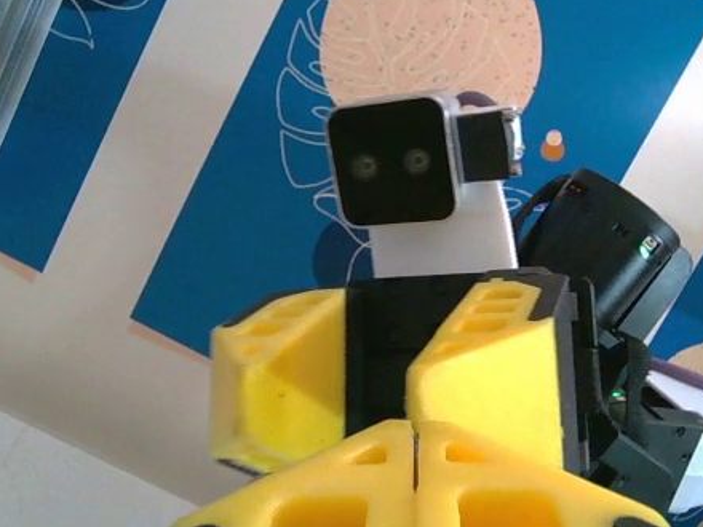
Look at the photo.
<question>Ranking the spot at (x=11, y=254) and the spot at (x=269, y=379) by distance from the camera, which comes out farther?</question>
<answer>spot at (x=11, y=254)</answer>
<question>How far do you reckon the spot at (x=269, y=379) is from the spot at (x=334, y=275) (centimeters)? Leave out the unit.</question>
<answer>56.7</answer>
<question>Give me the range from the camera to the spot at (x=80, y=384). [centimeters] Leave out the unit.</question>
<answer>77.4</answer>
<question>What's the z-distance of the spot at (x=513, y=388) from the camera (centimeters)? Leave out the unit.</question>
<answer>12.7</answer>
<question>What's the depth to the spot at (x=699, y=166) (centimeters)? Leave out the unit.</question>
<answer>65.2</answer>
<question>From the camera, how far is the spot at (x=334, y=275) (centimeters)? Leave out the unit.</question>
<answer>71.7</answer>
